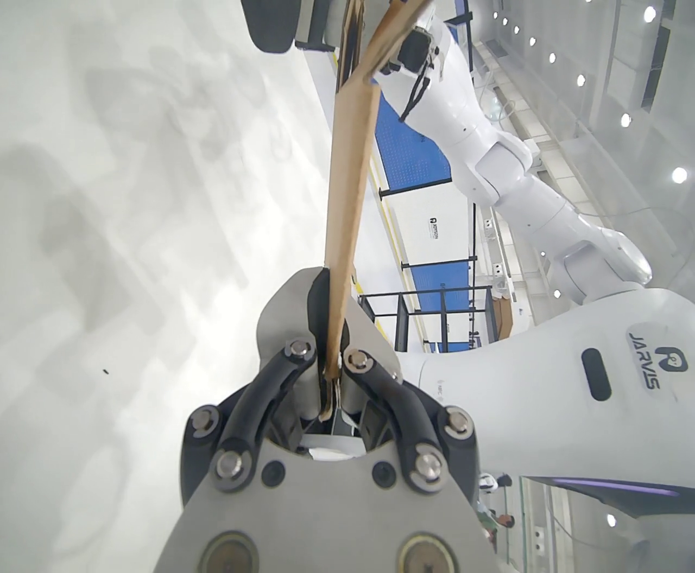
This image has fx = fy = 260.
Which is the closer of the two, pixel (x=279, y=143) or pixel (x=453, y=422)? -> That would be pixel (x=453, y=422).
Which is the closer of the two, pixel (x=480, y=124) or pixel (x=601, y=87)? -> That would be pixel (x=480, y=124).
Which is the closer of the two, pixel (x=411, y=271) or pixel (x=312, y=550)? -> That would be pixel (x=312, y=550).
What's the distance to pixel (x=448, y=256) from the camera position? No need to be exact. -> It's roughly 372 centimeters from the lens.
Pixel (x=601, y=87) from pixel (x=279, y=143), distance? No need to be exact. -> Looks like 544 centimeters.
